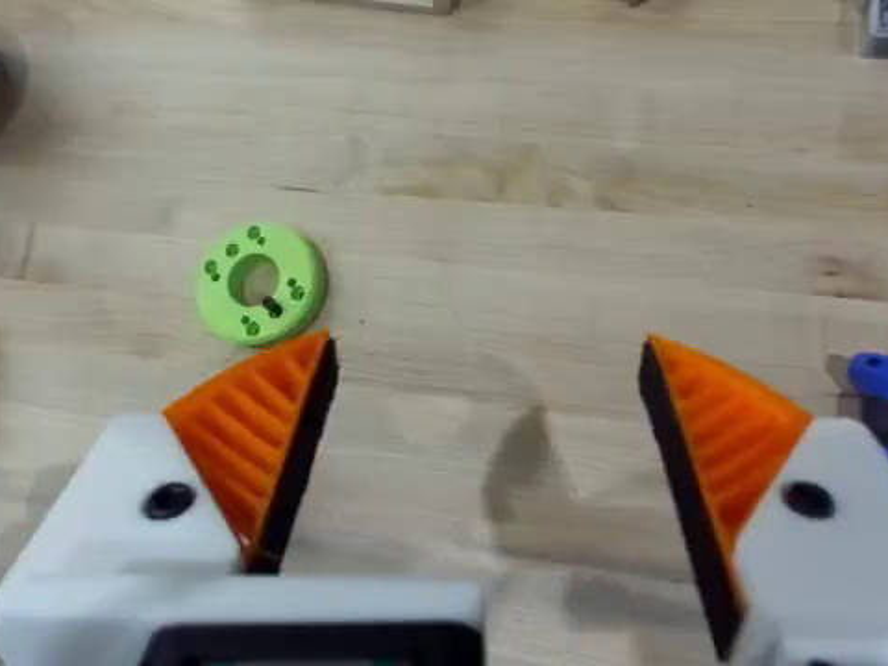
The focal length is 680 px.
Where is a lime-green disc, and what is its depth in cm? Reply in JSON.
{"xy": [254, 324], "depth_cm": 45.6}
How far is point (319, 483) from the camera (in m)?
0.439
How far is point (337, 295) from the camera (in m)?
0.468
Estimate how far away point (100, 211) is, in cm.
51.8
